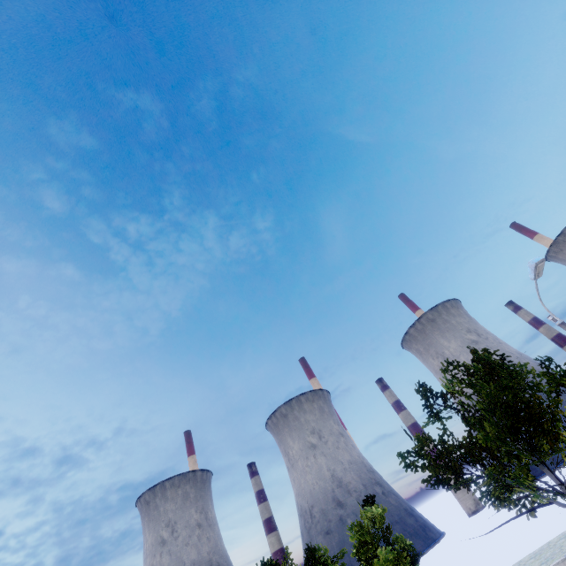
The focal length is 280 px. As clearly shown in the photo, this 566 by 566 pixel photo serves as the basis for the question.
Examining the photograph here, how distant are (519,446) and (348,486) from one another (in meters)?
73.4

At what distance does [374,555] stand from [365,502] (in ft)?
6.73

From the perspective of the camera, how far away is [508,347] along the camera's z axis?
7969cm

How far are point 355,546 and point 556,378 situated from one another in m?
12.4

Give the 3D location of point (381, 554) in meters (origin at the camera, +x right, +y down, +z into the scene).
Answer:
(4.63, 12.73, 13.29)

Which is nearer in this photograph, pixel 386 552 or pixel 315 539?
pixel 386 552

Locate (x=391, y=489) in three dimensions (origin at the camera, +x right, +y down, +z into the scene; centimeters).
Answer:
(2871, 5473, 7500)

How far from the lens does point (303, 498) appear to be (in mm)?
75250

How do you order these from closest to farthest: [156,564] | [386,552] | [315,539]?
[386,552], [315,539], [156,564]

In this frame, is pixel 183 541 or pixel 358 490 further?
pixel 183 541

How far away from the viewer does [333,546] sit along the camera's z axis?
2502 inches

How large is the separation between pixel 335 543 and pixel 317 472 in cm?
1472

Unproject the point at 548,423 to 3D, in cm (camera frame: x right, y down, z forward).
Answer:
(927, 489, 988)

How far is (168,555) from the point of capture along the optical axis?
7738 centimetres

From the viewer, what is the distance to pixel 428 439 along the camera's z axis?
47.4ft

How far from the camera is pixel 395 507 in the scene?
2699 inches

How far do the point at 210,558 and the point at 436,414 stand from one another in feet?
323

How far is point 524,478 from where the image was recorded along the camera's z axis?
1195cm

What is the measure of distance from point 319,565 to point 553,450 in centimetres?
1311

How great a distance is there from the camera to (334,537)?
64.8 metres

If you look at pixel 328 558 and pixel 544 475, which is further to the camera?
pixel 544 475

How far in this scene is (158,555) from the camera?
78.0m

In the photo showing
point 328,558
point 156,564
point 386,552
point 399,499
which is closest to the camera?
point 386,552
